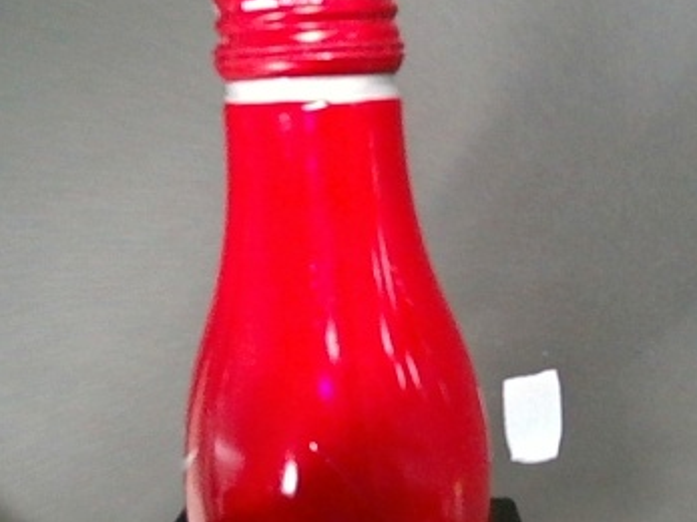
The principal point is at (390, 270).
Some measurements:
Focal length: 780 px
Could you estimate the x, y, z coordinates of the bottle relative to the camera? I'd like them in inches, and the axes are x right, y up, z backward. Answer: -0.3, -0.9, -4.4
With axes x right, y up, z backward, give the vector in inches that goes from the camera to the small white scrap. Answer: 1.8, -1.6, -9.7
